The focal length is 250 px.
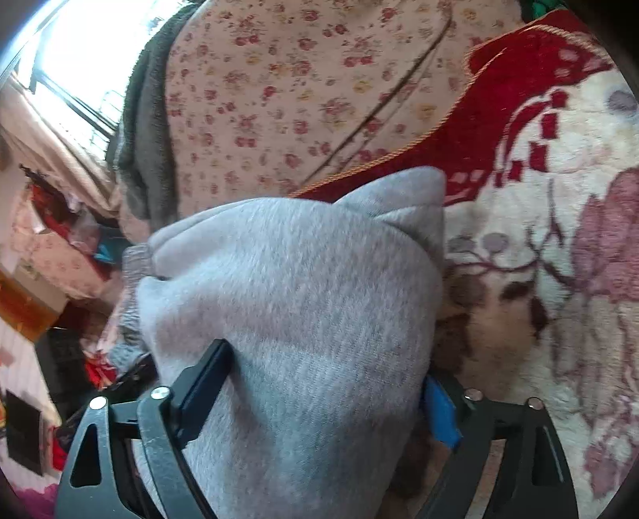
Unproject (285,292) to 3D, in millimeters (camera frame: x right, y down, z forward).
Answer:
(-12, 7, 96)

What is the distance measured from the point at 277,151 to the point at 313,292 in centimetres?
37.7

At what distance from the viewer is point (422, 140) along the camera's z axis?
0.910 feet

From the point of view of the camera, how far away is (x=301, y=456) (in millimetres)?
76

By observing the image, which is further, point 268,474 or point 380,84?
point 380,84

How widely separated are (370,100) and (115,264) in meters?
1.388

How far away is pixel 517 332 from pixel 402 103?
31.1 centimetres

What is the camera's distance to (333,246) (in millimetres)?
96

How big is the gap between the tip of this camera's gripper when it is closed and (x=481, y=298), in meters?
0.118

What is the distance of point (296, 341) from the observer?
9.0 centimetres

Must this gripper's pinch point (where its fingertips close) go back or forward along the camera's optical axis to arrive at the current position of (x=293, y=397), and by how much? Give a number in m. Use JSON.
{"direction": "back", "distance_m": 0.044}

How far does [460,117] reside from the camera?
0.706 feet

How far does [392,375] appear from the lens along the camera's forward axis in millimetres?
81

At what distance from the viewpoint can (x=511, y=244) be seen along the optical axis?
150 mm

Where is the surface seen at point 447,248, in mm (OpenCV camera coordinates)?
(113, -22, 188)

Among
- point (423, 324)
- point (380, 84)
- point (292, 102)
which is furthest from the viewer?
point (292, 102)

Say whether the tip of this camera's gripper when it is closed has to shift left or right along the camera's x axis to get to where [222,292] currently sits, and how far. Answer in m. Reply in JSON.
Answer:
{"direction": "left", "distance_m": 0.044}

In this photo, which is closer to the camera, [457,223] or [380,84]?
[457,223]

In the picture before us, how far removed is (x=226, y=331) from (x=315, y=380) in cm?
4.4

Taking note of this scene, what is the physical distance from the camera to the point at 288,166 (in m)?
0.395

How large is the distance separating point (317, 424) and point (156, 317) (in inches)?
4.21

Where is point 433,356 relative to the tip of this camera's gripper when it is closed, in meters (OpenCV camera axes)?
(0.077, 0.017, 0.012)

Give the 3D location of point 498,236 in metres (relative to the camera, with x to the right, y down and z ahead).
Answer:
(0.154, -0.032, 0.163)

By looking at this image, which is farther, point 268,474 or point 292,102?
point 292,102

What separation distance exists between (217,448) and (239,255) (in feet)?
0.315

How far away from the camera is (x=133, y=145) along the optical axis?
498 mm

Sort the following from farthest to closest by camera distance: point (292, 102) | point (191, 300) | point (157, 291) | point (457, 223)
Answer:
point (292, 102), point (457, 223), point (157, 291), point (191, 300)
